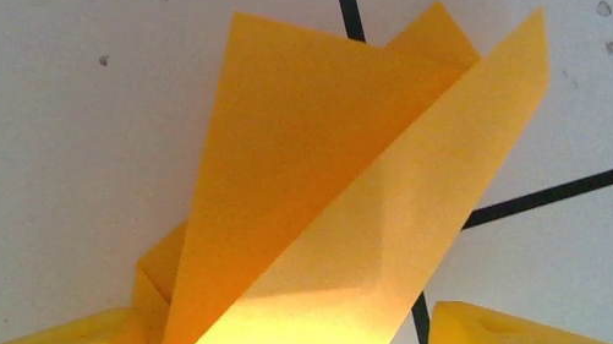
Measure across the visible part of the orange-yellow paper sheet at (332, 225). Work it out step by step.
Actual span: about 5.1 cm
Edges: (200, 174), (436, 265)
Span in pixels = sqrt((436 - 200)^2 + (265 - 174)^2) = 253 px
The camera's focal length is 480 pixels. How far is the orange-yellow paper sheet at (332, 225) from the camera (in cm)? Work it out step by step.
Distance = focal length * actual span / span in pixels = 480 * 5.1 / 253 = 9.7 cm
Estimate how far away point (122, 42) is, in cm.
10.4
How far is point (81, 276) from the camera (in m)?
0.107
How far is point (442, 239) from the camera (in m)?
0.089
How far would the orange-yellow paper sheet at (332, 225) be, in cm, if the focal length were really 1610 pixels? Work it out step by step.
Distance = focal length * actual span / span in pixels = 1610 * 5.1 / 253 = 32.5 cm
